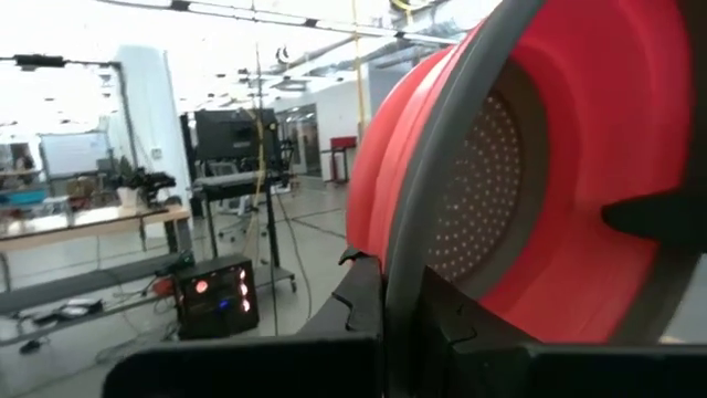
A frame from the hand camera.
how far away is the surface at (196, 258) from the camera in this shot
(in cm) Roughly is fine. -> Looks like 266 centimeters.
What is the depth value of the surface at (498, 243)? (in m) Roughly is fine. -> Around 0.19 meters.
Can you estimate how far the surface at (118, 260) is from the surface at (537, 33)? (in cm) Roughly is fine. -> Straight line: 299 centimeters.
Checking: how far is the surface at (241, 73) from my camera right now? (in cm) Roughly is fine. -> It's about 414 centimeters away.
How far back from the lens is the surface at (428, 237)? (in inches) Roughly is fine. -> Roughly 3 inches.
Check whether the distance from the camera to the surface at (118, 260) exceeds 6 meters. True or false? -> false
